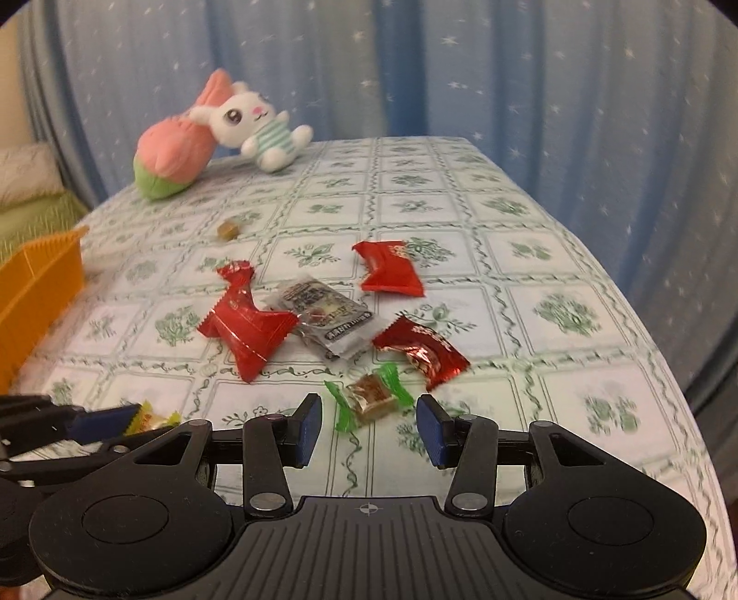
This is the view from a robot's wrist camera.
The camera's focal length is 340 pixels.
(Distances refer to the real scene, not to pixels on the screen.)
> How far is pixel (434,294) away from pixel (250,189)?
Approximately 35.1 centimeters.
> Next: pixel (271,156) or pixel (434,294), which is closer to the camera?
Pixel (434,294).
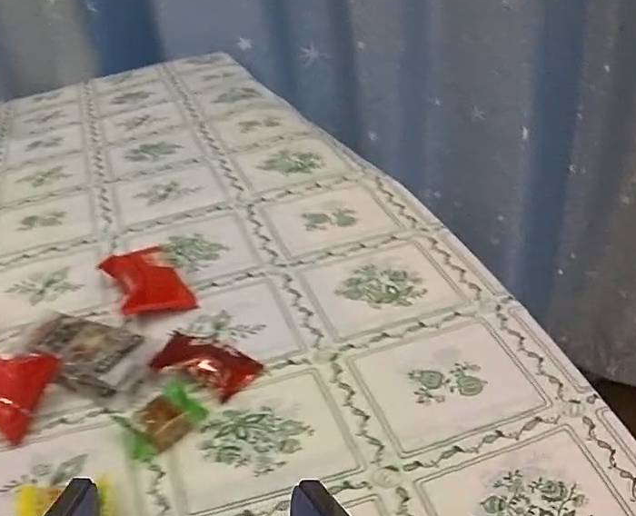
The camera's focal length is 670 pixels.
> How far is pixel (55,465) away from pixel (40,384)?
Approximately 4.8 centimeters.
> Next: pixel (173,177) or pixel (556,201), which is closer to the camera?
Pixel (173,177).
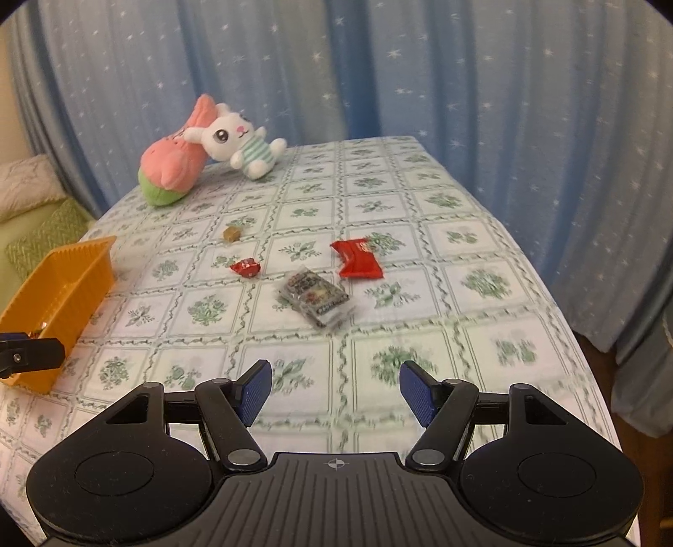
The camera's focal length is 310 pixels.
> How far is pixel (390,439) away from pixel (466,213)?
Approximately 32.6 centimeters.
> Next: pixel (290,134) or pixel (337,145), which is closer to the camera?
Pixel (337,145).
